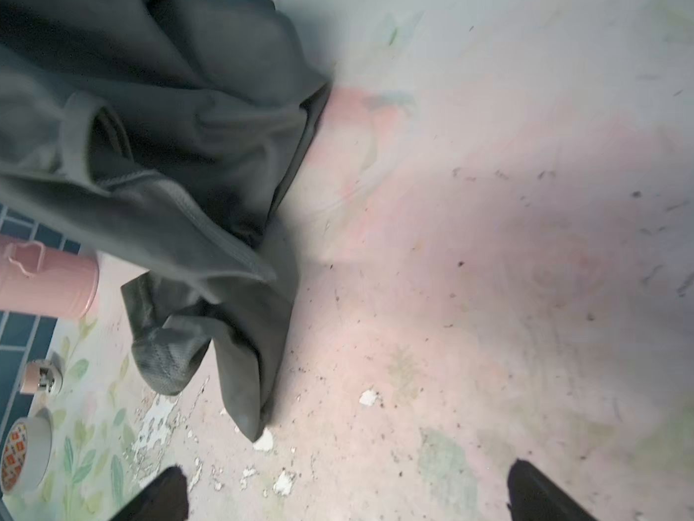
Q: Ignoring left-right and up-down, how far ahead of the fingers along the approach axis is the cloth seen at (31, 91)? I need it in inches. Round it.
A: 5 in more.
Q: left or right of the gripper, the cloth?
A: Left, as far as I can tell.
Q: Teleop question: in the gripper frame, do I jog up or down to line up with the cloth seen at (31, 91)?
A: Move the gripper up.
